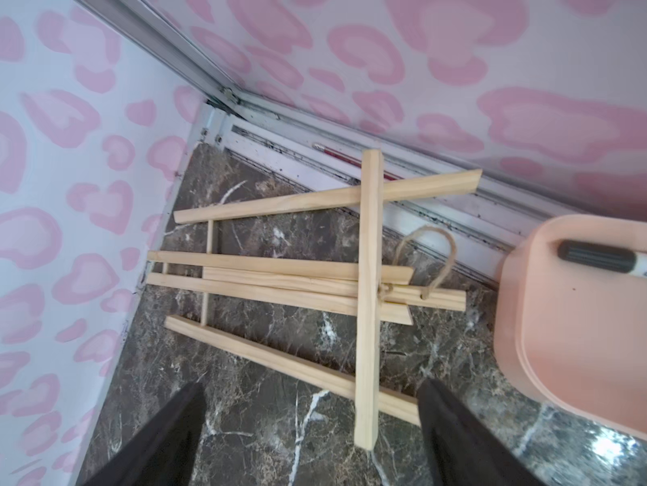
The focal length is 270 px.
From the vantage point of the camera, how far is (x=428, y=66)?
17.9cm

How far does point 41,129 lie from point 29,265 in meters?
0.147

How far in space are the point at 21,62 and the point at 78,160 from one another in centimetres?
9.0

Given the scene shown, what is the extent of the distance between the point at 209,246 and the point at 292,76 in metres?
0.203

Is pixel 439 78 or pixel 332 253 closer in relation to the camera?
pixel 439 78

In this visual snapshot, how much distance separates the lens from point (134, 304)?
1.303 feet

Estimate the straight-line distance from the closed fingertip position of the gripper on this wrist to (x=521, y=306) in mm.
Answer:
152

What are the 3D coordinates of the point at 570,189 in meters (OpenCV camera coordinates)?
(0.203, -0.041, 0.238)

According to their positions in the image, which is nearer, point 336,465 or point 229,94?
point 336,465

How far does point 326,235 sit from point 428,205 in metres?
0.099

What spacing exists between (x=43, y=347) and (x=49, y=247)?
0.463 feet

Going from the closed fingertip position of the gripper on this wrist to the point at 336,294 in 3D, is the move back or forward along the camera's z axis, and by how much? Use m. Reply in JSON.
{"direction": "forward", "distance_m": 0.161}

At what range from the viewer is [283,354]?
0.279m

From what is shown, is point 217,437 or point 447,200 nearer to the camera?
point 447,200

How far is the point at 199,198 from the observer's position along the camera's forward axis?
35.0 cm

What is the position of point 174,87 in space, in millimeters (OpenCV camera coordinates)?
(-196, -191, 346)

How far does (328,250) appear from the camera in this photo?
27.8 cm

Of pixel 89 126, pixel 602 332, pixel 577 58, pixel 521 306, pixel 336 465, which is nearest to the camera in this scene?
pixel 577 58

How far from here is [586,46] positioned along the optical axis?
123mm

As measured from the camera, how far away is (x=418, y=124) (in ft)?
0.840

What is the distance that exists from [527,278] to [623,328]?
8.5cm

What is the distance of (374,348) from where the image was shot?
216 mm

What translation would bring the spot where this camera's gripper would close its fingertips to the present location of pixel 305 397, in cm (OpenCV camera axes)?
(-1.3, 9.7, 18.5)

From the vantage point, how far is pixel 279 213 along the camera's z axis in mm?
295

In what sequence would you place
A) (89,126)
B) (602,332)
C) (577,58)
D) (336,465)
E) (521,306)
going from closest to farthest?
(577,58)
(521,306)
(602,332)
(336,465)
(89,126)

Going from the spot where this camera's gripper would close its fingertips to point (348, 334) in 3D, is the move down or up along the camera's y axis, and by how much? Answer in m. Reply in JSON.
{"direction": "down", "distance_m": 0.032}

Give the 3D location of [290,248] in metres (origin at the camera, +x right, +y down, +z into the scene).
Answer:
(-0.037, 0.006, 0.294)
